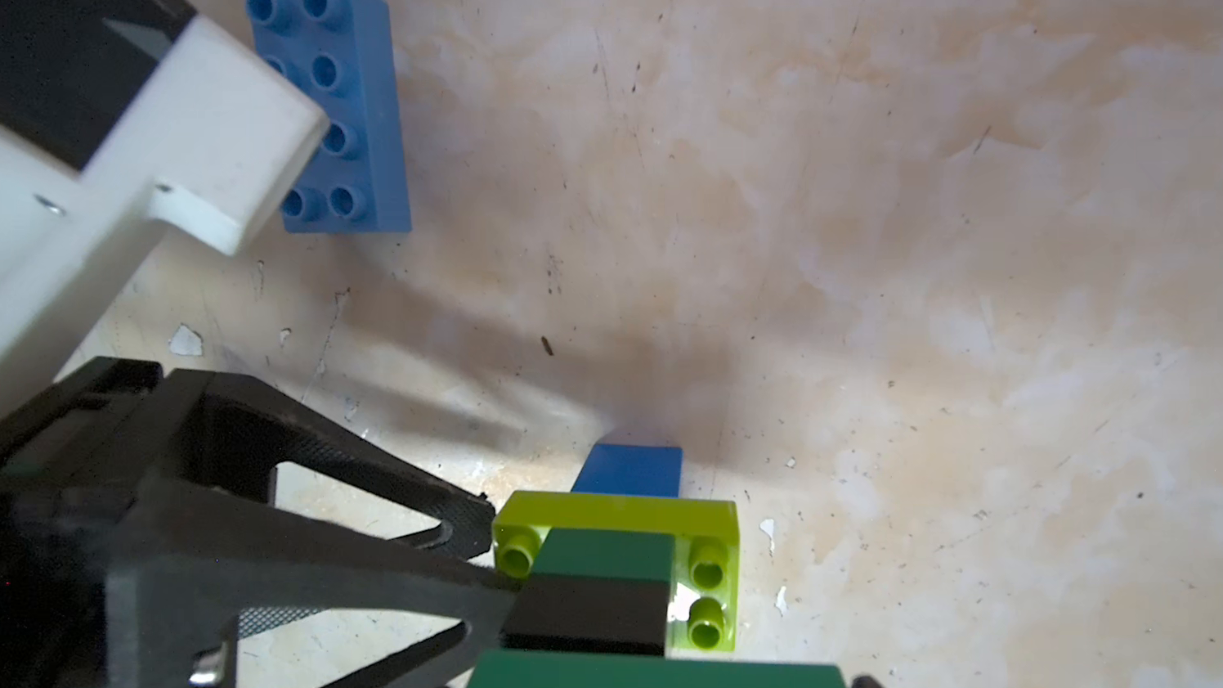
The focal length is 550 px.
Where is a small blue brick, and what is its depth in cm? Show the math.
Location: (640, 471)
Edges: (583, 467), (681, 473)
Size in the image = sqrt((681 - 583)^2 + (473 - 467)^2) = 98 px
Physical size ≈ 3.2 cm
Distance = focal length * physical size / size in the image = 550 * 3.2 / 98 = 18.0 cm
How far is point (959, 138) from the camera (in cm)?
16.1
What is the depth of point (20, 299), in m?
0.083
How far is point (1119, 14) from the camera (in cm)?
14.9
